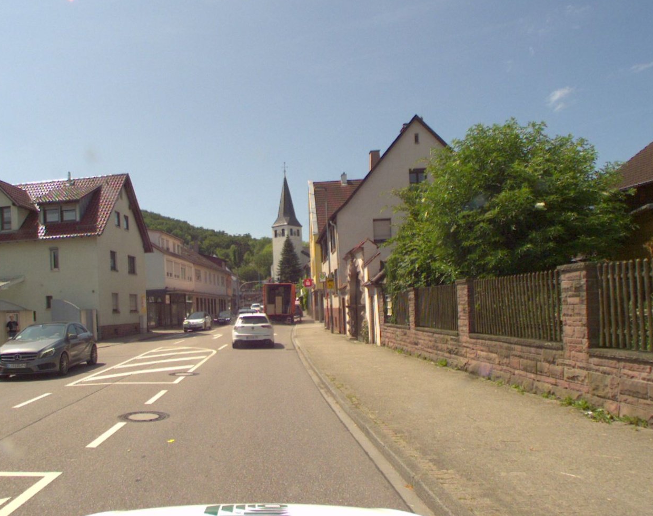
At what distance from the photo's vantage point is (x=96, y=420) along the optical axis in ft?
22.0

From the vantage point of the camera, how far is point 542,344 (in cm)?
796

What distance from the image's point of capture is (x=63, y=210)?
32.2m

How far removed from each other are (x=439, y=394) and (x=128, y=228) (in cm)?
3376

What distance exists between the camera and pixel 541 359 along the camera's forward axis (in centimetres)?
798

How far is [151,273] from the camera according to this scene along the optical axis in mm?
44925

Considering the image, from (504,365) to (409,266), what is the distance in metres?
6.32

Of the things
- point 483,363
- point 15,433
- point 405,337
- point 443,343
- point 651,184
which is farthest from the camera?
point 651,184

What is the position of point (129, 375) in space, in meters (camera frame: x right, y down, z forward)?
(-4.87, 2.83, 11.70)

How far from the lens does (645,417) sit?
593cm

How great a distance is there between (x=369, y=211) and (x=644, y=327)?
2331 centimetres

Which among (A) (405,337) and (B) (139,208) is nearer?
(A) (405,337)

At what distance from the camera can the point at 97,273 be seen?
3117 centimetres

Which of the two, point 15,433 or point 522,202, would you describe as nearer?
point 15,433

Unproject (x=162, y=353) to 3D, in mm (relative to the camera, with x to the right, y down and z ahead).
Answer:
(-6135, 3475, 17936)

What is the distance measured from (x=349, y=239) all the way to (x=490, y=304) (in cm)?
1935

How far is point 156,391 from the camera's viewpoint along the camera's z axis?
368 inches

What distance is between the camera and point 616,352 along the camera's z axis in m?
6.42

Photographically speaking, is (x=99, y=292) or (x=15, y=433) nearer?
(x=15, y=433)

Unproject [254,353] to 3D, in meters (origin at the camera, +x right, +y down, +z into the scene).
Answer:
(-2.66, 3.40, 17.93)

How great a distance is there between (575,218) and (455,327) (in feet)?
9.93

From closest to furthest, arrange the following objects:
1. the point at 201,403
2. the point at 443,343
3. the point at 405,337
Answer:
the point at 201,403
the point at 443,343
the point at 405,337

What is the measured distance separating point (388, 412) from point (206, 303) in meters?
56.6
